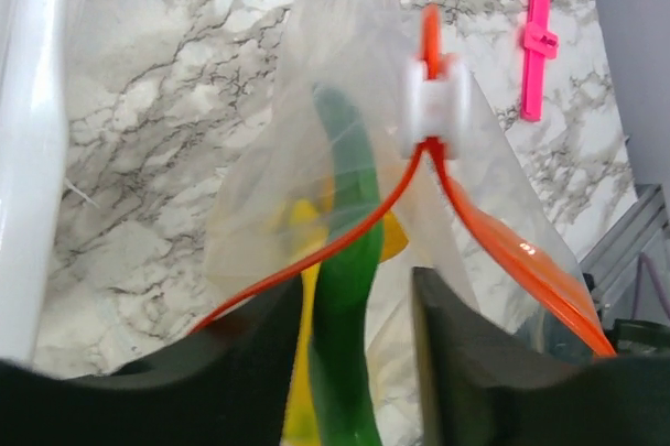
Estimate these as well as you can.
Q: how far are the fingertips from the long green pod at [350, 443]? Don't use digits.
five centimetres
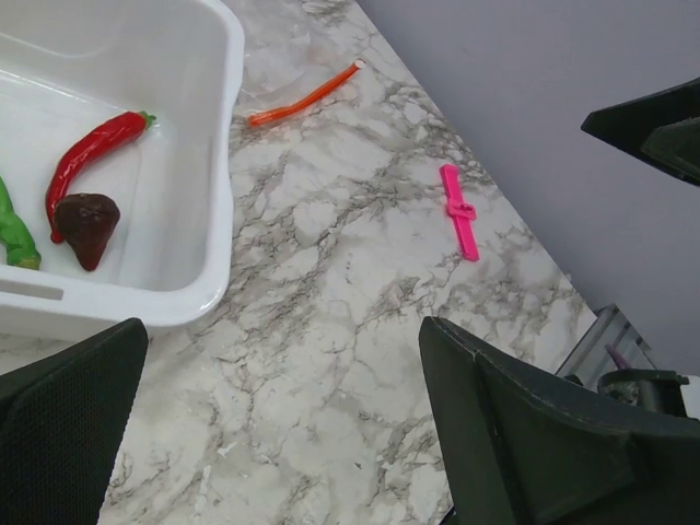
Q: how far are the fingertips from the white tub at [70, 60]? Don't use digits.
forty-three centimetres
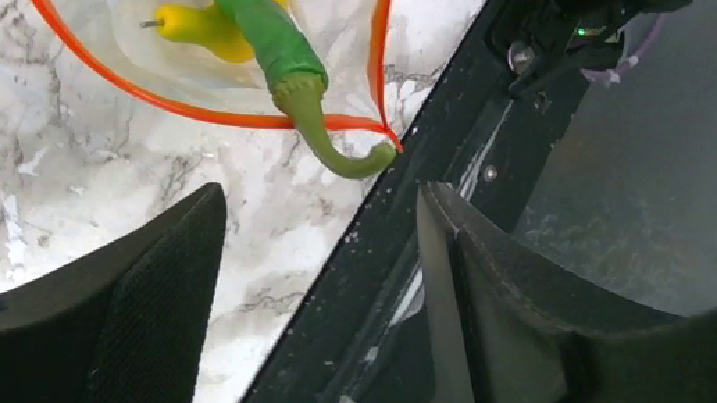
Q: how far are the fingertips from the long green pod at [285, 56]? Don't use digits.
six centimetres
